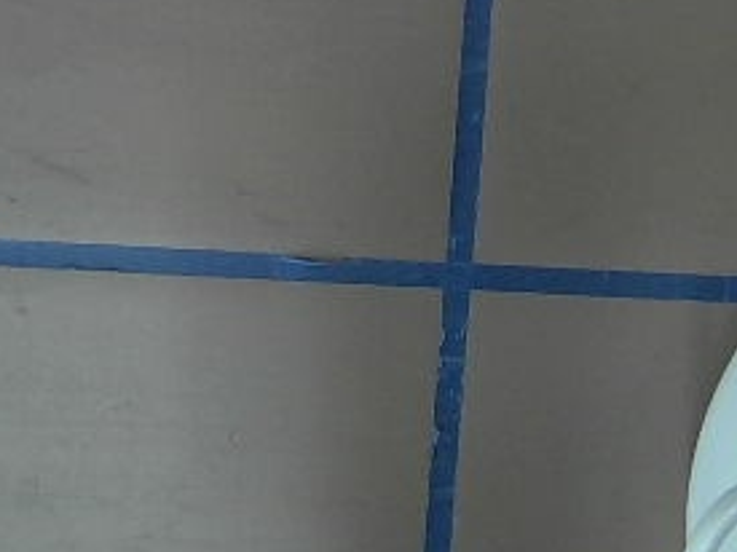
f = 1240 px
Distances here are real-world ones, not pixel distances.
distance between point (x=121, y=438) and point (x=395, y=513):
105 millimetres
point (x=121, y=438) observed depth:
452 millimetres
true distance point (x=400, y=497) to point (x=470, y=507):
26 millimetres
measured depth of point (x=194, y=403):
452 millimetres
true distance point (x=550, y=170) to point (x=194, y=403):
154 millimetres
estimated depth of point (x=550, y=170):
451 millimetres
